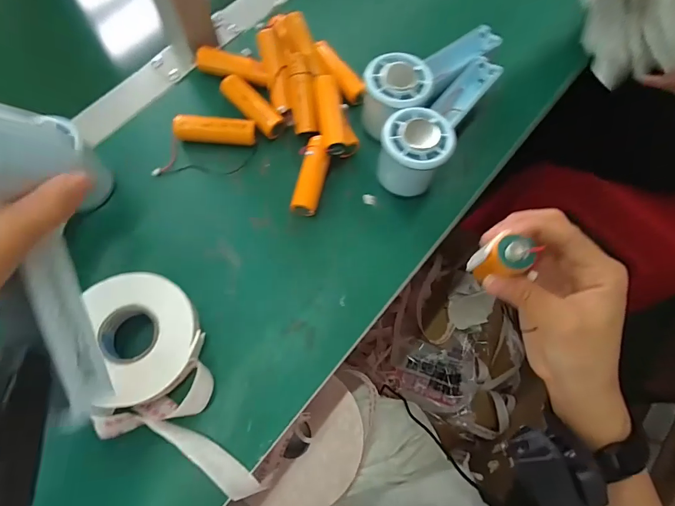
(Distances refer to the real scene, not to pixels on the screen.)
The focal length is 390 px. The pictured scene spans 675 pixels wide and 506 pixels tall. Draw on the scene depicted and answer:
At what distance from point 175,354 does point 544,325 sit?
0.817 feet

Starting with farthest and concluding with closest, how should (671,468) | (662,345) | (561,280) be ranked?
(662,345) → (671,468) → (561,280)

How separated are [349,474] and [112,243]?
326mm

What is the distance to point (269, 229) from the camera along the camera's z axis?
34.0 centimetres

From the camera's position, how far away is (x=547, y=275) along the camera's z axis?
25.9 cm

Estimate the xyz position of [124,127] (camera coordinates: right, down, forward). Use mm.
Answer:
(-201, -119, 365)

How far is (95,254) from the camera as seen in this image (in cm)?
31.7

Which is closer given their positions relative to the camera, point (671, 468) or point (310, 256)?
point (310, 256)

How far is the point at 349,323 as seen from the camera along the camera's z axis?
31.9cm

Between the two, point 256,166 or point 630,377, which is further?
point 630,377

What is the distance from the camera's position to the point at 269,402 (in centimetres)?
29.7

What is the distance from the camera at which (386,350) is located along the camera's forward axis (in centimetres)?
82.8

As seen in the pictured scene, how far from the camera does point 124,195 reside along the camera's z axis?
13.47 inches

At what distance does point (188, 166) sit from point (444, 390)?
2.127 feet

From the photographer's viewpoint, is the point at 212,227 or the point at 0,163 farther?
the point at 212,227

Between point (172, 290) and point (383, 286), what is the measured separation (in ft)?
0.561

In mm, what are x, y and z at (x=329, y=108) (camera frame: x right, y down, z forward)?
(-7, -128, 344)

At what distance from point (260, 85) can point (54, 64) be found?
35.7cm

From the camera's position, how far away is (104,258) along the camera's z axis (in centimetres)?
31.9

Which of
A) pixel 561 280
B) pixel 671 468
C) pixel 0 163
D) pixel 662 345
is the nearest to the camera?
pixel 0 163

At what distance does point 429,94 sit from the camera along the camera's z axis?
0.331 meters

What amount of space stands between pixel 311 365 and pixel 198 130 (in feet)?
0.751

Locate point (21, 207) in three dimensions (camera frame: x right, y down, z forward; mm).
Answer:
(-131, -19, 161)
